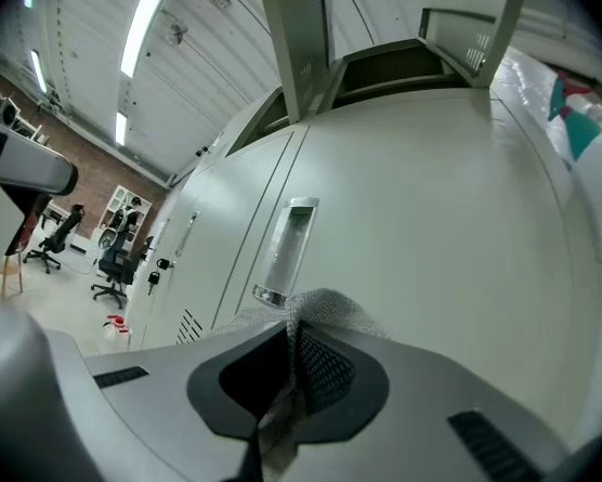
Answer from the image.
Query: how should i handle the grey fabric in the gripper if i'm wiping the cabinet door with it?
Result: keep a firm grip on it and wipe with light, even pressure, taking care not to knock the gripper against the door handle.
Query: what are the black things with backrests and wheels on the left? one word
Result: chairs
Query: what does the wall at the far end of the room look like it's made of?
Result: it looks like it's made of brownish brick.
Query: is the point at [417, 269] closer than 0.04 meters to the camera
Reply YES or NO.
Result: NO.
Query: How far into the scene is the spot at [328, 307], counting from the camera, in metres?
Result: 0.099
